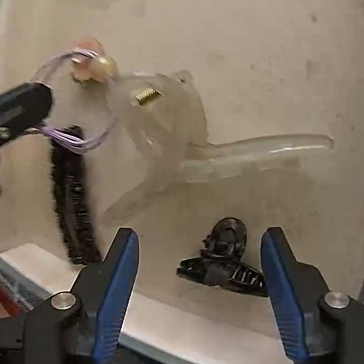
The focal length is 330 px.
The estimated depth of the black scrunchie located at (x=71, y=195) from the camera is 0.177 m.
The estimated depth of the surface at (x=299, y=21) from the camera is 0.113 m.
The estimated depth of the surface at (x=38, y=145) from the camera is 0.193 m.
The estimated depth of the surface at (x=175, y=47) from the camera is 0.139 m.
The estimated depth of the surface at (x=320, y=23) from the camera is 0.110 m.
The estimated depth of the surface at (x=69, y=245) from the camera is 0.190 m.
